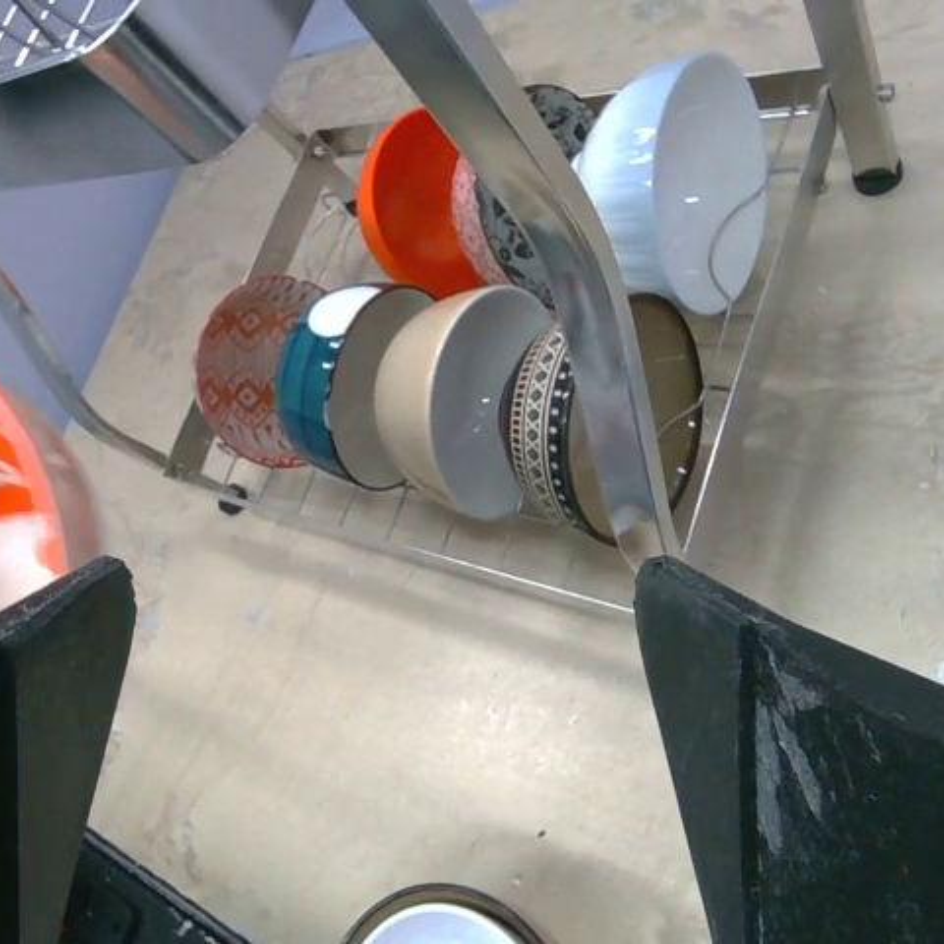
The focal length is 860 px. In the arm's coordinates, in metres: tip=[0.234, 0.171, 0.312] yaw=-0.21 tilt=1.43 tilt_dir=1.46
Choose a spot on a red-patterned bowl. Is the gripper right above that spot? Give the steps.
Red-patterned bowl: at (258, 313)
Going straight down, the gripper lands at: (792, 793)
Offset right in the picture ≈ -0.206 m
Offset up in the picture ≈ 0.265 m
Picture right, in the arm's axes = (cos(yaw), sin(yaw)) = (cos(-0.21), sin(-0.21)) = (0.978, -0.208)
Picture up, in the arm's axes = (-sin(yaw), cos(yaw)) = (0.208, 0.978)
Move = offset right * picture right + offset up * picture up = -0.206 * (0.978, -0.208) + 0.265 * (0.208, 0.978) = (-0.146, 0.302) m
Goal = tip + move = (0.234, 0.171) + (-0.146, 0.302) = (0.088, 0.473) m
Distance to move = sqrt((-0.146)^2 + 0.302^2) = 0.335 m
Lined up (within 0.02 m)? 0.335 >= 0.02, so no
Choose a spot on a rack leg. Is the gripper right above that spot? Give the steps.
Rack leg: at (866, 152)
Going straight down, the gripper lands at: (792, 793)
Offset right in the picture ≈ 0.106 m
Offset up in the picture ≈ 0.295 m
Picture right, in the arm's axes = (cos(yaw), sin(yaw)) = (cos(-0.21), sin(-0.21)) = (0.978, -0.208)
Picture up, in the arm's axes = (-sin(yaw), cos(yaw)) = (0.208, 0.978)
Move = offset right * picture right + offset up * picture up = 0.106 * (0.978, -0.208) + 0.295 * (0.208, 0.978) = (0.165, 0.266) m
Goal = tip + move = (0.234, 0.171) + (0.165, 0.266) = (0.399, 0.437) m
Distance to move = sqrt(0.165^2 + 0.266^2) = 0.313 m
Lined up (within 0.02 m)? 0.313 >= 0.02, so no
